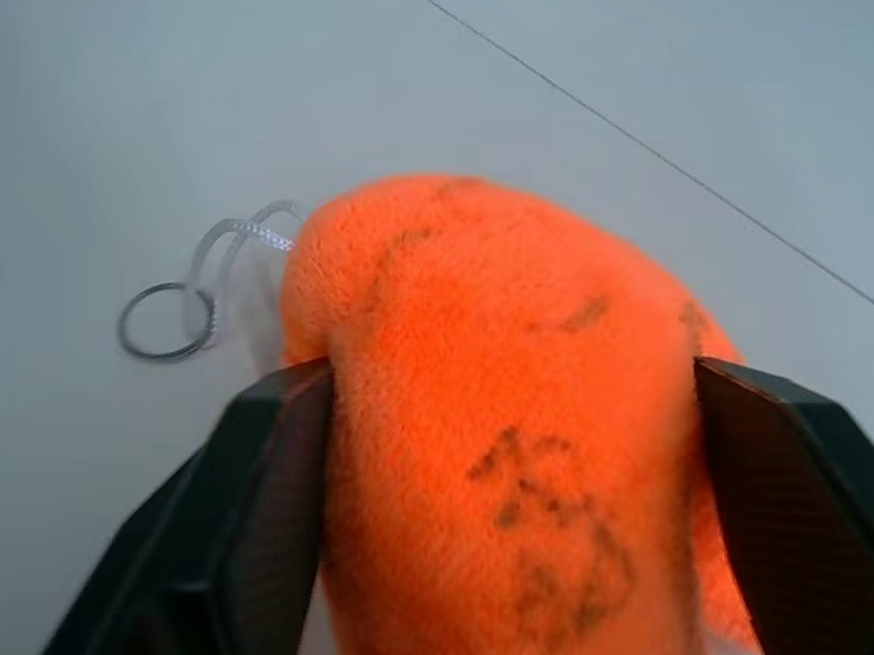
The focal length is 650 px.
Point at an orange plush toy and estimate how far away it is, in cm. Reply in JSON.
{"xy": [525, 566], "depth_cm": 7.1}
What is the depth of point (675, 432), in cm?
8.8
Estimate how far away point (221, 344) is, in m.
0.147
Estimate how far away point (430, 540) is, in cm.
7.3
